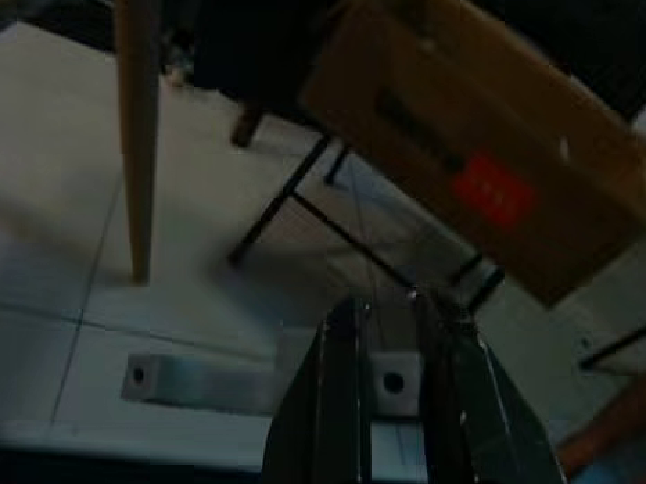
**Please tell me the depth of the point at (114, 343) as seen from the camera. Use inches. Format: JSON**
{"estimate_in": 35.6}

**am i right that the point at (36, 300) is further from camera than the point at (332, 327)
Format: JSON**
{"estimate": true}

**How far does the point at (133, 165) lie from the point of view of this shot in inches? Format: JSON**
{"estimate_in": 29.7}

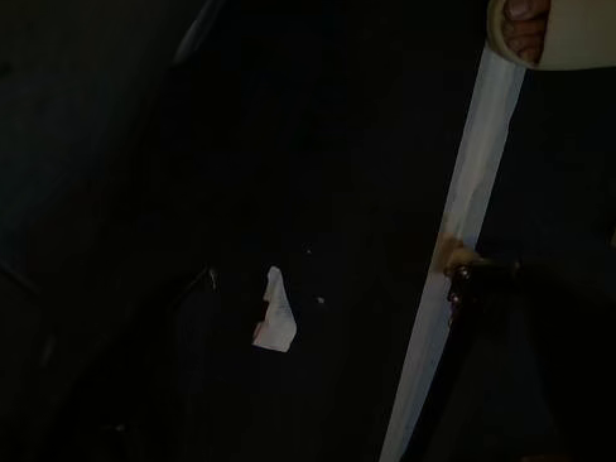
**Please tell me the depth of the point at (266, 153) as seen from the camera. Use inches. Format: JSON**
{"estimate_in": 21.2}

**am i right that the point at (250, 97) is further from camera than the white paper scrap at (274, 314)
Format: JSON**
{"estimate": false}

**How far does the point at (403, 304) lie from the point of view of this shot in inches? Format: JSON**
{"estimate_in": 25.5}

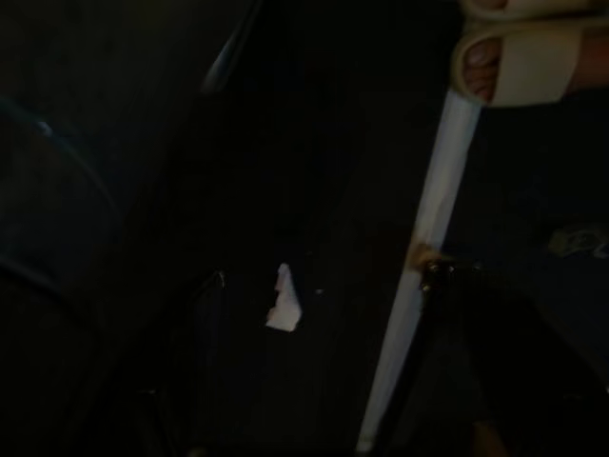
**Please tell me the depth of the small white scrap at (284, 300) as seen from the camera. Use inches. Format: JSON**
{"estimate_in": 24.8}

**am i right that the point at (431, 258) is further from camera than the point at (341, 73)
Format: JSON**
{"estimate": true}

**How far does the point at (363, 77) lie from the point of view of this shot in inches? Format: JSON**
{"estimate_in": 19.6}

